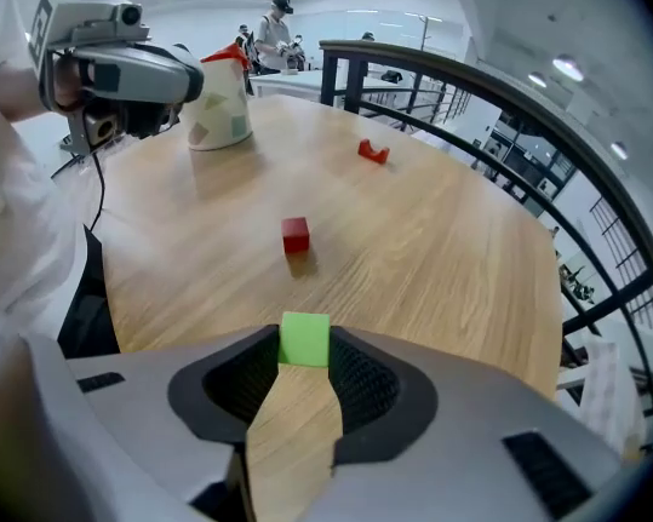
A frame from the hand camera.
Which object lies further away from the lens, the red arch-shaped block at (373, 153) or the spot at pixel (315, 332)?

The red arch-shaped block at (373, 153).

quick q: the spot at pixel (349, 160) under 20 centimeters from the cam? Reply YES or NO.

NO.

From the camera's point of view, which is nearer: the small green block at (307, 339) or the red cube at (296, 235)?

The small green block.

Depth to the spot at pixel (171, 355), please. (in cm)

5.4 centimeters.

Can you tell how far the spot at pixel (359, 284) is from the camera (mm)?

212 millimeters.

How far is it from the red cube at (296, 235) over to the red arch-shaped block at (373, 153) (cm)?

29.0 centimeters.

